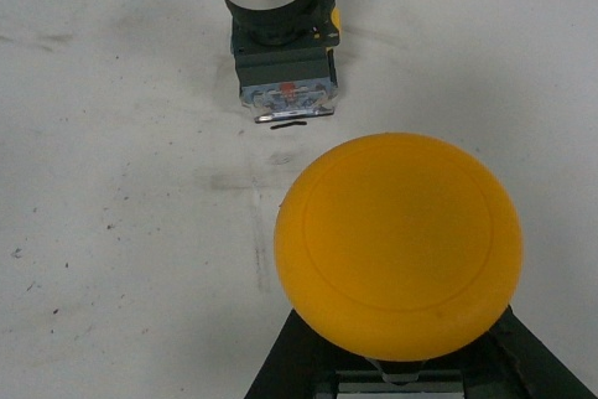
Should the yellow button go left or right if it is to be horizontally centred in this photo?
left
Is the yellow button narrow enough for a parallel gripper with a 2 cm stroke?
no
